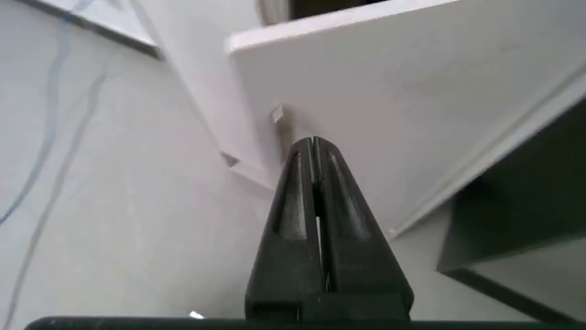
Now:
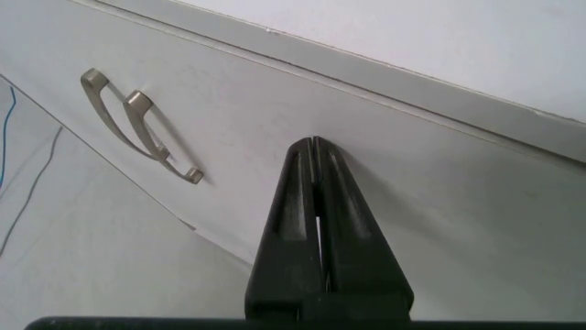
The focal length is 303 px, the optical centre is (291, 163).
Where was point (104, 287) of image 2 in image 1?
[151, 217]
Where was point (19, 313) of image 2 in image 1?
[78, 238]
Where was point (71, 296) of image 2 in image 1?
[122, 225]
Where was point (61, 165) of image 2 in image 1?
[103, 114]
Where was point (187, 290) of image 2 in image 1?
[226, 219]
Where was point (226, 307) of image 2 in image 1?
[262, 233]
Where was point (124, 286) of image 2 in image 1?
[169, 216]
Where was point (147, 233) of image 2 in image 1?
[187, 172]
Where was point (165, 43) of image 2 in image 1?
out of view
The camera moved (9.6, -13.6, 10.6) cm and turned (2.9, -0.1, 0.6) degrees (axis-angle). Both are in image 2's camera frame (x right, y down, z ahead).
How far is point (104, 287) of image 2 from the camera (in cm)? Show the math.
Same point in image 1: (151, 217)
Lens distortion: small
Without the rotation = (151, 217) rotated by (-2.9, 0.1, -0.6) degrees = (151, 234)
Parallax in y = 234 - 287 = -53 px
Pixels from centre = 234 - 163 = 71 px
Depth = (focal length * move down - pixels from centre * move ahead) / parallax = (303 * (-13.6) - 71 * 10.6) / (-53) = (-4120.8 - 752.6) / (-53) = -4873.4 / (-53) = 92.0 cm
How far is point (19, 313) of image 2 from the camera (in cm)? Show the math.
Same point in image 1: (78, 238)
Lens distortion: small
Without the rotation = (78, 238) rotated by (-2.9, 0.1, -0.6) degrees = (77, 257)
Parallax in x = 77 - 19 = 58 px
Pixels from centre = 77 - 291 = -214 px
Depth = (focal length * move right - pixels from centre * move ahead) / parallax = (303 * 9.6 - (-214) * 10.6) / 58 = (2908.8 - (-2268.4)) / 58 = 5177.2 / 58 = 89.3 cm
